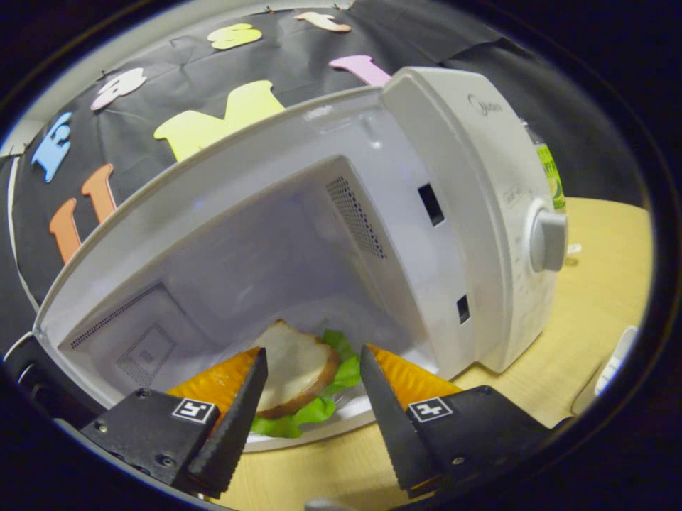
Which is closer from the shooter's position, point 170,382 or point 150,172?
point 170,382

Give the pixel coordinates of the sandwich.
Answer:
(293, 365)

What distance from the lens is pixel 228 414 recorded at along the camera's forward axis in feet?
0.201

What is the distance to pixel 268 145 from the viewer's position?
0.073 m

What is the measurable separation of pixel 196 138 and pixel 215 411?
629 mm

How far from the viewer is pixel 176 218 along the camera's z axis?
70 mm

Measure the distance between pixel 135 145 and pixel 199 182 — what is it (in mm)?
639

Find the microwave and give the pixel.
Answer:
(275, 241)

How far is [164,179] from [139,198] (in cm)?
1.4

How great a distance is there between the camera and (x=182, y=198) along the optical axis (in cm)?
6.8

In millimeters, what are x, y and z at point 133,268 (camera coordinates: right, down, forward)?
(-89, 6, 67)

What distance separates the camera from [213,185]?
0.234ft

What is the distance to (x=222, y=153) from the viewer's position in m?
0.068

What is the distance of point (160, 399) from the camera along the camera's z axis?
0.050 m

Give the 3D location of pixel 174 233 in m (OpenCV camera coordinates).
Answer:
(-0.065, -0.010, 0.071)

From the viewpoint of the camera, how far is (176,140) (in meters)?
0.398

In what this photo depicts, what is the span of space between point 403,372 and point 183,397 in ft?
0.358

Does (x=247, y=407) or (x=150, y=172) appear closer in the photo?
(x=247, y=407)

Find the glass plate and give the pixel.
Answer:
[304,433]

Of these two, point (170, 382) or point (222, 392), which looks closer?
point (222, 392)
